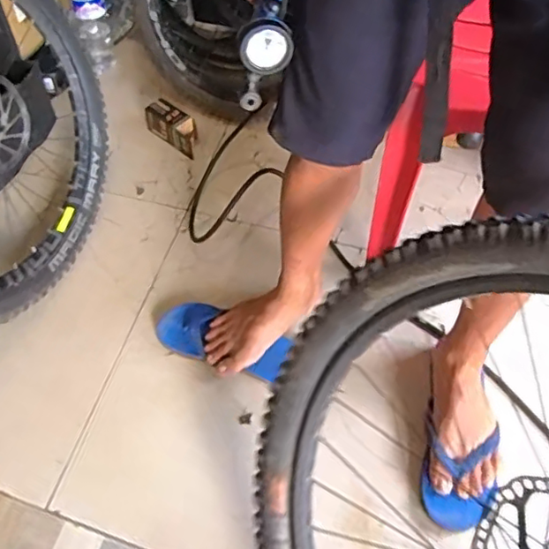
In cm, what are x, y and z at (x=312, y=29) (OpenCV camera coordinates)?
(4.1, -26.8, 58.7)

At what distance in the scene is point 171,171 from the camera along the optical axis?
1.30 m

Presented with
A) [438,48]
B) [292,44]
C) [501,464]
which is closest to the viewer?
[438,48]

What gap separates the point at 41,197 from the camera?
1239mm

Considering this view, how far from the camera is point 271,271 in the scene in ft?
3.79

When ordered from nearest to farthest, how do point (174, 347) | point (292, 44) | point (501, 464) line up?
point (292, 44) < point (501, 464) < point (174, 347)

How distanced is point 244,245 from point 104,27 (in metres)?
0.79

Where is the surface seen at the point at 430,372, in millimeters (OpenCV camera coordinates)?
(248, 144, 1032)

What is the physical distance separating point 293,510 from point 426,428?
29.5cm

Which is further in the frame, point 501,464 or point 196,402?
point 196,402

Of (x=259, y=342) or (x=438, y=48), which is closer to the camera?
(x=438, y=48)

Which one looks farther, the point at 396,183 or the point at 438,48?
the point at 396,183

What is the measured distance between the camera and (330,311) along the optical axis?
0.73m

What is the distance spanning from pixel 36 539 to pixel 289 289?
0.52m

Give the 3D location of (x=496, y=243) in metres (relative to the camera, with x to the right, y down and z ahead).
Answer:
(0.220, -0.039, 0.608)

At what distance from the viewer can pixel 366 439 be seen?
101.1cm

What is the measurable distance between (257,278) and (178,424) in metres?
0.30

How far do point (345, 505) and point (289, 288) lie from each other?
32.0cm

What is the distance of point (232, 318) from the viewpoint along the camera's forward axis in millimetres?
1060

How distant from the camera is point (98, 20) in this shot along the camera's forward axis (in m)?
1.42

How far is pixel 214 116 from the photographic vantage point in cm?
142.1

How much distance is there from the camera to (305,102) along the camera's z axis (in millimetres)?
676

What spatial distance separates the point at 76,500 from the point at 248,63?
0.70 meters
